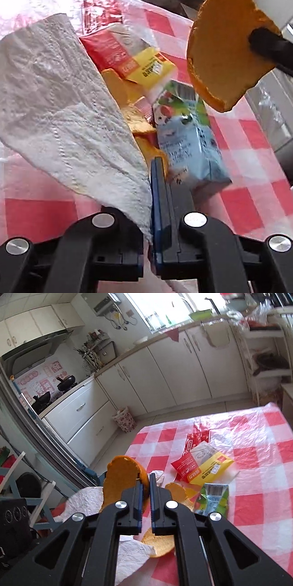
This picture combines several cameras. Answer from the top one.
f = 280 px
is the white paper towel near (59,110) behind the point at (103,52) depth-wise no
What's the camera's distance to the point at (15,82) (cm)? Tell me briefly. The range from the camera to the point at (15,82) is 11.2cm.
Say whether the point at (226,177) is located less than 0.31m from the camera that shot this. yes
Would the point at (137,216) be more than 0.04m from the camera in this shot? yes
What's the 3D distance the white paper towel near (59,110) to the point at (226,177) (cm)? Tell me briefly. Going straight from the white paper towel near (59,110) to the point at (226,177) covers 17.1cm.
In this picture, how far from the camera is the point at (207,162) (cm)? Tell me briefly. The point at (207,162) has a depth from the camera of 23.7cm.
